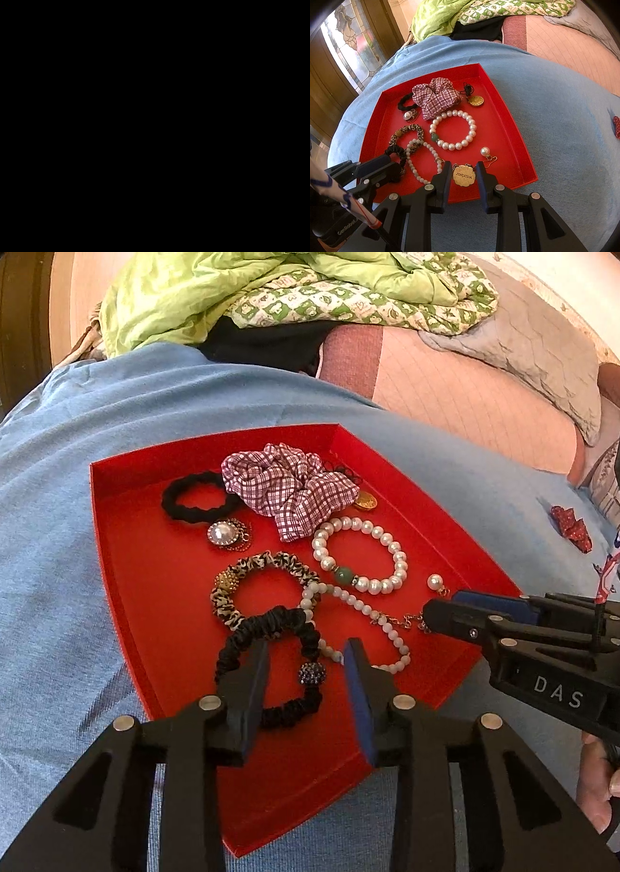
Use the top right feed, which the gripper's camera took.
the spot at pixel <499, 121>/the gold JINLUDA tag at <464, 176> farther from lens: the spot at pixel <499, 121>
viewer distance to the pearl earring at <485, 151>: 143 mm
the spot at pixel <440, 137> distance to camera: 173 mm
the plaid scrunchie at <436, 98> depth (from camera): 174 mm
